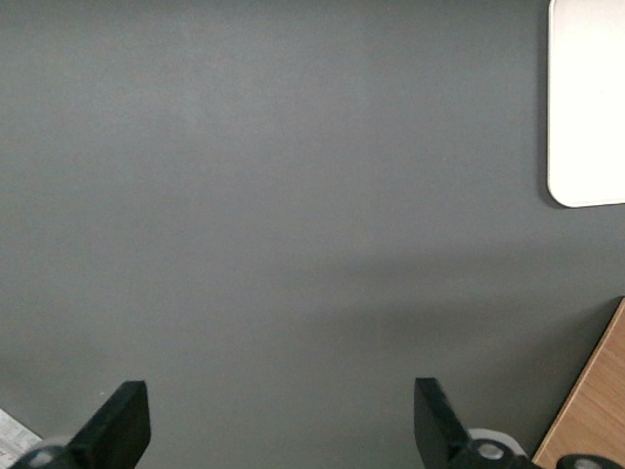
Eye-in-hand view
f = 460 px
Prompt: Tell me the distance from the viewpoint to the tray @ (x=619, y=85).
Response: 54.1 cm.

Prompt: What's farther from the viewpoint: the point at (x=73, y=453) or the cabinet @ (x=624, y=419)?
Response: The cabinet @ (x=624, y=419).

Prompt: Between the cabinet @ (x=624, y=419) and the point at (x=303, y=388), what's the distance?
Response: 38.3 cm.

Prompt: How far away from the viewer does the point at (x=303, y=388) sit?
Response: 61.2 cm.

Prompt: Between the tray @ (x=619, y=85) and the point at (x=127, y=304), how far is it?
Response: 66.5 cm.

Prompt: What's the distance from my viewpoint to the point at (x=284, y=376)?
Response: 60.9 cm.

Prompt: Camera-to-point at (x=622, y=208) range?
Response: 56.9 cm.

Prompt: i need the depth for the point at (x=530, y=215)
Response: 57.0 cm.

